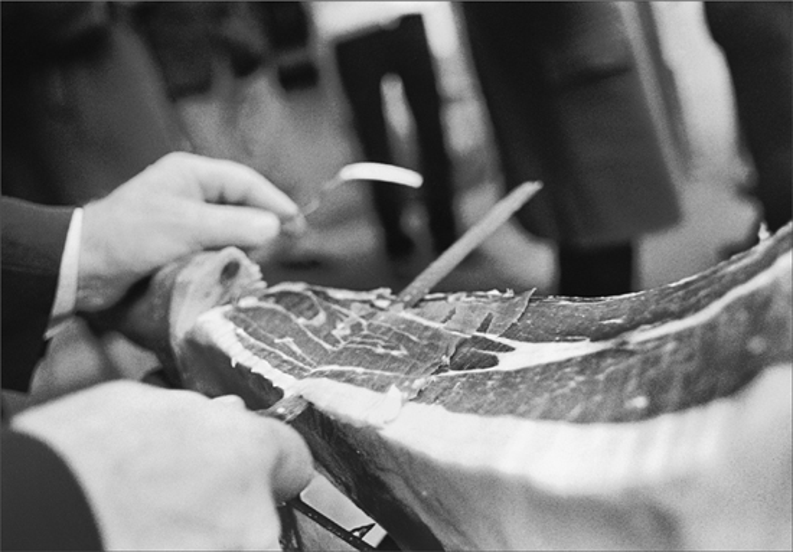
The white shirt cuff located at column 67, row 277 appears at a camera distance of 72.2 centimeters.
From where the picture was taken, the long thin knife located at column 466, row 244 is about 67.1 centimeters away.
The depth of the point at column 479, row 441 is 50.2 centimeters.
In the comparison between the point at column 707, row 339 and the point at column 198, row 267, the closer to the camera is the point at column 707, row 339.
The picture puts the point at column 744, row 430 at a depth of 45.7 centimeters.
